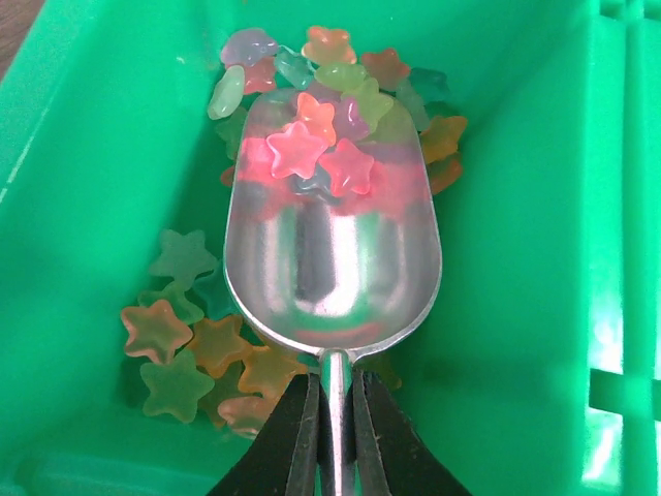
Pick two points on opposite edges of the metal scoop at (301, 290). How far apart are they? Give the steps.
Actual size ≈ 5.0 cm
Endpoints: (229, 283), (431, 305)
Size in the image = √((431 - 229)² + (305 - 283)²) = 203 px
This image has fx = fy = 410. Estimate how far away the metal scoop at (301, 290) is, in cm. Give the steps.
Distance = focal length · actual size / size in the image = 410 · 5.0 / 203 = 10.1 cm
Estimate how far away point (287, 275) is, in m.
0.107
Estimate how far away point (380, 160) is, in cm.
13.3
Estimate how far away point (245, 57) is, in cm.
14.6
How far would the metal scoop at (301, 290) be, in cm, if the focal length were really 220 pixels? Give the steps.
Distance = focal length · actual size / size in the image = 220 · 5.0 / 203 = 5.4 cm
